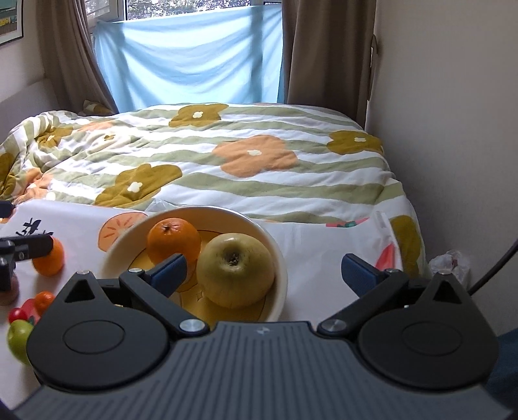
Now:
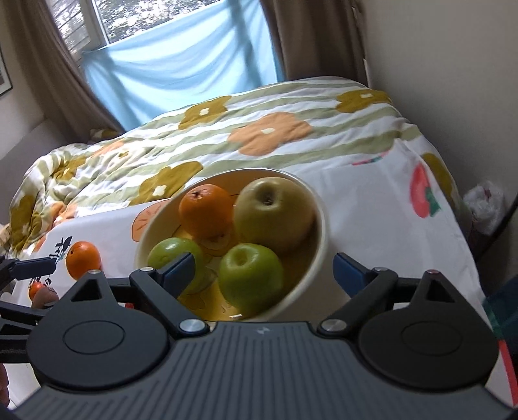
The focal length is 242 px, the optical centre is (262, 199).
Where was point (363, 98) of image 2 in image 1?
[356, 141]
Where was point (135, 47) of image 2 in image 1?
[149, 30]
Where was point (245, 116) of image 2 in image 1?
[236, 130]
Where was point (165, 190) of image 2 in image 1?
[140, 187]
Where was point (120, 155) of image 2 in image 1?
[105, 137]
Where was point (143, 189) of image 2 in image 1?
[120, 180]
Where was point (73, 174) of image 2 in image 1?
[57, 144]
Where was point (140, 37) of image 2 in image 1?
[157, 22]
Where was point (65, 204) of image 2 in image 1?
[41, 171]
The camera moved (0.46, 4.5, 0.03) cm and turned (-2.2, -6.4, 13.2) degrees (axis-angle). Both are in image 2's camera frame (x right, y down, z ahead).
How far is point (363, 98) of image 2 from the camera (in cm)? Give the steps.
Same point in image 1: (356, 141)
Lens distortion: too large to triangulate
Depth ≈ 81.7 cm
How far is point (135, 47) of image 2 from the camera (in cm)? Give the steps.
Same point in image 1: (149, 30)
Lens distortion: too large to triangulate
Depth ≈ 119.1 cm
